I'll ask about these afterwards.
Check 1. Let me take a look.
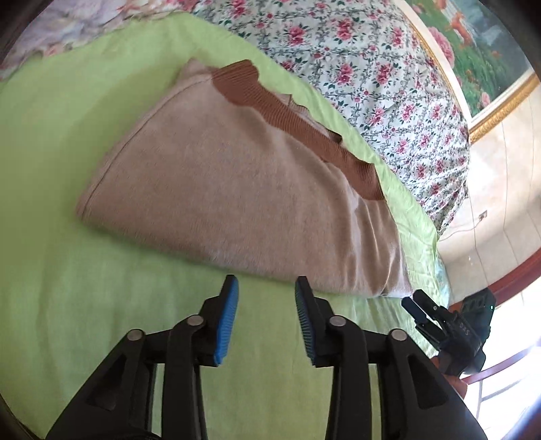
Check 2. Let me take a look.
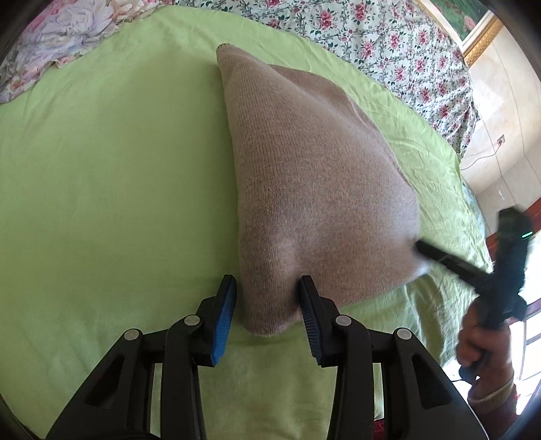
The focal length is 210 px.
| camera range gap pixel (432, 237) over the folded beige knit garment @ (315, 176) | 15.1 centimetres |
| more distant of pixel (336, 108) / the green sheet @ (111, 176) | pixel (336, 108) |
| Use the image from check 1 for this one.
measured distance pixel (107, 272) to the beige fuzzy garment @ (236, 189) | 12.6 centimetres |
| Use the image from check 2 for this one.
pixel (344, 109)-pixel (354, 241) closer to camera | pixel (354, 241) |
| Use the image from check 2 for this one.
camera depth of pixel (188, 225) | 14.8 centimetres |
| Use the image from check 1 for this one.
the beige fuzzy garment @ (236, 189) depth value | 18.2 centimetres |
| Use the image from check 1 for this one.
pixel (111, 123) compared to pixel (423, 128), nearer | pixel (111, 123) |
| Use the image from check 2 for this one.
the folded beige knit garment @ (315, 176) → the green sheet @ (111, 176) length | 16.1 centimetres |
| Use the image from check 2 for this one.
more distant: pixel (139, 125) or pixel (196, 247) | pixel (139, 125) |
